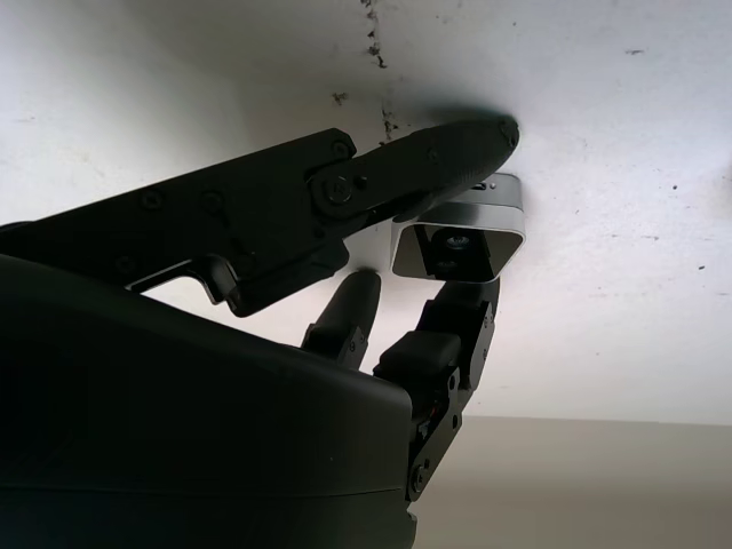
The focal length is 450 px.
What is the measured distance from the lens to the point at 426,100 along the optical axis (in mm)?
128

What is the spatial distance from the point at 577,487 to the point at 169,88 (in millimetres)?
649

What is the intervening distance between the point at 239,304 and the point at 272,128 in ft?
0.257

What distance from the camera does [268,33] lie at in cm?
11.2

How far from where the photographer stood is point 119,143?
151 mm

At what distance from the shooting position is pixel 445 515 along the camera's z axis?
0.575 meters

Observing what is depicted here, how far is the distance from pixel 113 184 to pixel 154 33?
78 mm

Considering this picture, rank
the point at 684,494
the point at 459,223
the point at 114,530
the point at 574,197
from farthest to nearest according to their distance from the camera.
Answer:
the point at 684,494 → the point at 574,197 → the point at 459,223 → the point at 114,530

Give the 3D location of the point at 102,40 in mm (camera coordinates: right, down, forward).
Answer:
(-72, -62, 117)

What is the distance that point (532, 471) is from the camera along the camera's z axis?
1.958 feet

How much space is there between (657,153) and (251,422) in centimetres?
14.6

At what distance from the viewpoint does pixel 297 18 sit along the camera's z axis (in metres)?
0.108

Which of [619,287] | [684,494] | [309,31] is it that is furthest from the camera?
[684,494]

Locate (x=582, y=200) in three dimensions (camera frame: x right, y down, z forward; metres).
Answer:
(0.077, -0.028, 0.167)

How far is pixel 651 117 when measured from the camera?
0.129m

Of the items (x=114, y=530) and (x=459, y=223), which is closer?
(x=114, y=530)

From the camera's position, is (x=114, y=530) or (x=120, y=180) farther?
(x=120, y=180)

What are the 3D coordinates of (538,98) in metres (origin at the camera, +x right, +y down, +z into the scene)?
(0.046, -0.050, 0.125)

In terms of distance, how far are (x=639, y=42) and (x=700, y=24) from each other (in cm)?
1.2

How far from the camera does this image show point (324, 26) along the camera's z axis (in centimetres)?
11.0

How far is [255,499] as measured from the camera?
2.51 inches

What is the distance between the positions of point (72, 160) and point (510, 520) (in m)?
0.609

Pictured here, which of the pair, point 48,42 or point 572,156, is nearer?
point 48,42
